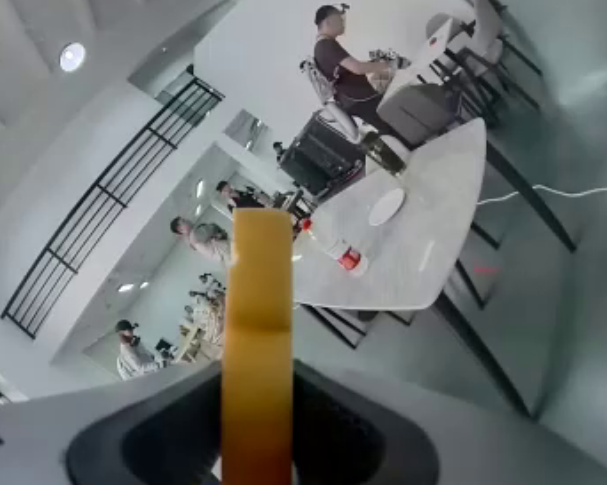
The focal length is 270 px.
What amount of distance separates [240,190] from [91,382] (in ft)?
15.016

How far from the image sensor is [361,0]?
235.6 cm

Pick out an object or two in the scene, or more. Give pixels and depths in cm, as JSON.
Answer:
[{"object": "bread", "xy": [260, 391], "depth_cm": 9.0}]

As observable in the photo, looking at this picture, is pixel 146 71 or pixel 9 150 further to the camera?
pixel 146 71

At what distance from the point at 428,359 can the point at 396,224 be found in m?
0.828

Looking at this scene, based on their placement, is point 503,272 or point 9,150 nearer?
point 503,272

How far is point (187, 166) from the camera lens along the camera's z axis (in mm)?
4430

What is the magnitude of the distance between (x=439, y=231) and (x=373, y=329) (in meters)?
1.233

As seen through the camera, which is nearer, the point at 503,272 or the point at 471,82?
the point at 503,272

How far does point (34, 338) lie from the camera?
3.118 m

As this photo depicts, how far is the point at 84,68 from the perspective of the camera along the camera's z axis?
3617 mm

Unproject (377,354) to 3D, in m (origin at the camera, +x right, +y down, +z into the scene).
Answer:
(0.441, 0.648, 1.525)

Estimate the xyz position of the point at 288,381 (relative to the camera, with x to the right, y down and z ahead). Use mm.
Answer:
(-4, 51, 93)

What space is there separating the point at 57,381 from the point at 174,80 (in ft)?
20.383

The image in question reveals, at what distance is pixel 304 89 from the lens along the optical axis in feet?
12.508

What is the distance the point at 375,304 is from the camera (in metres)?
0.639

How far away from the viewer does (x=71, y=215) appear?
360.7 centimetres

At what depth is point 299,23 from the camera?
2882 mm
